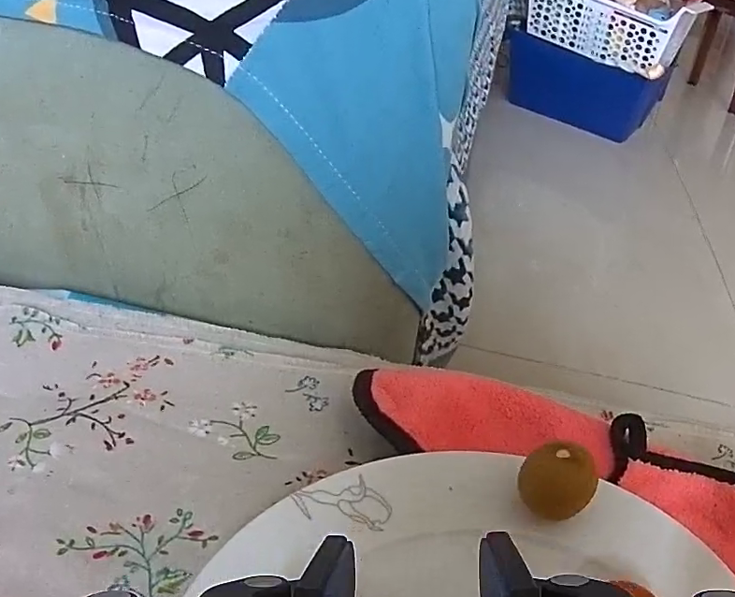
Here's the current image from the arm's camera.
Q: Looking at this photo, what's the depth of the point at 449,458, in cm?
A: roughly 25.2 centimeters
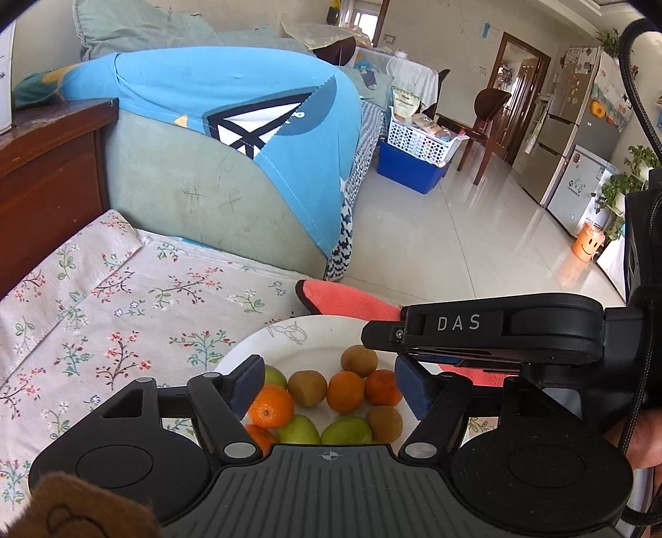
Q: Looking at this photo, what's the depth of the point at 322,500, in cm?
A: roughly 4.7 centimeters
